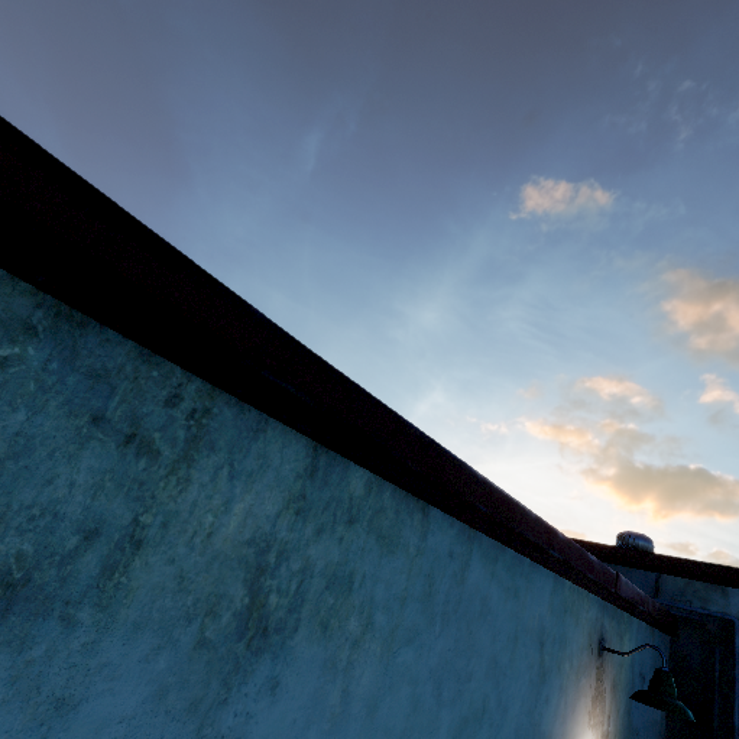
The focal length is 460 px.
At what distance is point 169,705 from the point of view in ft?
4.34

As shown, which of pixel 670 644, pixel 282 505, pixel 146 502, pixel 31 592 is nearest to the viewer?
pixel 31 592

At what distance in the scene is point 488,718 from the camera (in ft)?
8.19

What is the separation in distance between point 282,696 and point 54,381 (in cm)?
127

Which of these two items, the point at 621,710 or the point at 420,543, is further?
the point at 621,710

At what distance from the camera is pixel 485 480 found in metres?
2.47

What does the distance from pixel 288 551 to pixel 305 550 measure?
0.26 feet

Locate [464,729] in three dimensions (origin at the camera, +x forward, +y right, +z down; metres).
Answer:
(2.33, 0.52, 1.94)

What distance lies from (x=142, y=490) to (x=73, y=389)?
326 mm

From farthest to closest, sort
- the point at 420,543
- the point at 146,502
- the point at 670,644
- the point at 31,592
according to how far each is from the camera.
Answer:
the point at 670,644 → the point at 420,543 → the point at 146,502 → the point at 31,592

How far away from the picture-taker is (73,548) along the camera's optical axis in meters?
1.20

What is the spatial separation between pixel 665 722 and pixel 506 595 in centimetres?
506

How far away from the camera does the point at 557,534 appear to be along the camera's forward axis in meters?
3.12

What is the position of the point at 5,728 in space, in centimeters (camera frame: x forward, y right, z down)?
(107, -83, 83)

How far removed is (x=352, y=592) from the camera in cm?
184

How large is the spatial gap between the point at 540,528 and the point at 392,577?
4.52ft

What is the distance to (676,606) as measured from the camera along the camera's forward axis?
19.2ft

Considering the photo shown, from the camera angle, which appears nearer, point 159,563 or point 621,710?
point 159,563

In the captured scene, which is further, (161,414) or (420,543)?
(420,543)

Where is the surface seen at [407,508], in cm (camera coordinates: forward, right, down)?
(212, 18, 66)

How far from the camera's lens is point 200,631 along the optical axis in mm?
1402

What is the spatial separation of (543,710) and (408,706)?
64.0 inches

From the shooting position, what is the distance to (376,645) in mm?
1918
